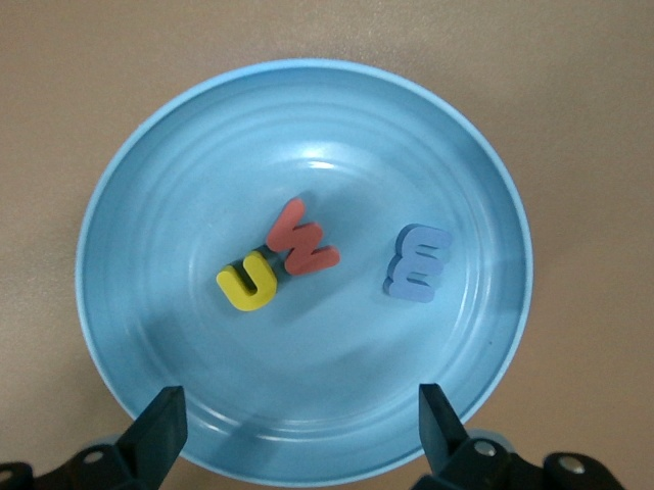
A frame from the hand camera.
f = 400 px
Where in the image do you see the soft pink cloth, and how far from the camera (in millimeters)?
This image doesn't seem to have a soft pink cloth in it.
How much should the claw move across and up or down to aim at the blue plate near column 153, row 203 in millimeters? Use a full sentence.
Pointing the fingers straight at the blue plate near column 153, row 203 calls for a shift of 65 mm left and 77 mm up.
